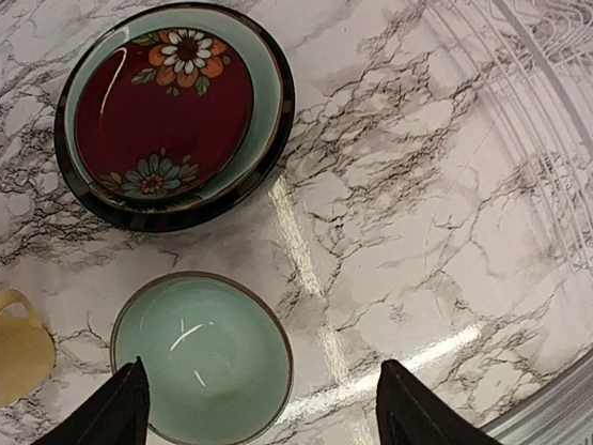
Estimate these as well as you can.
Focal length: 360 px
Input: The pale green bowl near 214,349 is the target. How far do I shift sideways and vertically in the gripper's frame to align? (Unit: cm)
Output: 3.5 cm left, 12.6 cm down
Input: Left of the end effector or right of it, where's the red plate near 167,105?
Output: Left
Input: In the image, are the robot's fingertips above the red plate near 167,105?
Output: No
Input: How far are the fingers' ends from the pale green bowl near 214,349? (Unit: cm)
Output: Approximately 17.9 cm
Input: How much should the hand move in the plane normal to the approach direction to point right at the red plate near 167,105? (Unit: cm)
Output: 7.9 cm left, 3.4 cm up
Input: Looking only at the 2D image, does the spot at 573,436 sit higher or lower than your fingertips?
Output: Lower
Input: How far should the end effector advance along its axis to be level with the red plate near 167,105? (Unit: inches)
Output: Approximately 9.3 in
